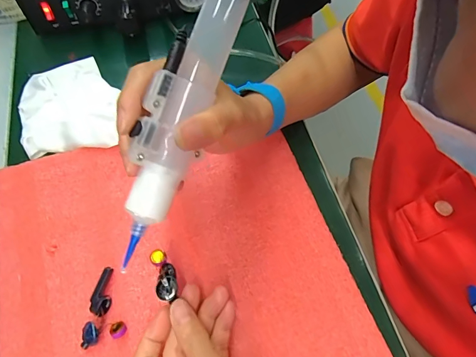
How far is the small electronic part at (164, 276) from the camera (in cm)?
25.7
